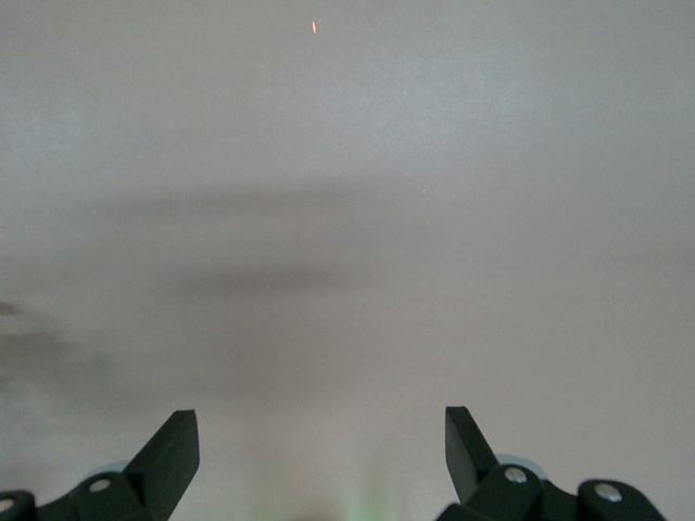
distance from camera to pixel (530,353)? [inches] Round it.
around 23 inches

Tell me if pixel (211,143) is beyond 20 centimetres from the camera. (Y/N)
Y

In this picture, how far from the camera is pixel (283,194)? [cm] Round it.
around 53 centimetres

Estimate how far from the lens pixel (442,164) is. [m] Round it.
around 0.52 metres

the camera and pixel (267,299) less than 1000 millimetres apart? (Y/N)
Y

